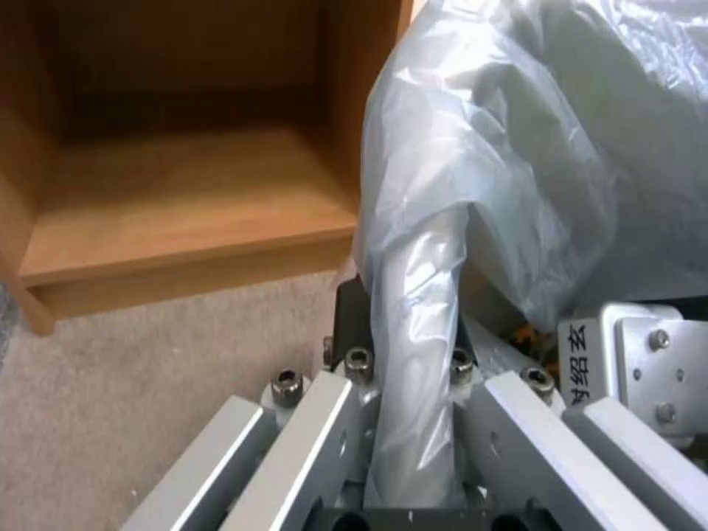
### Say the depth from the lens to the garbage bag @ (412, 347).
96mm.

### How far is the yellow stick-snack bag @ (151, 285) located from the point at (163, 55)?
Not in the image.

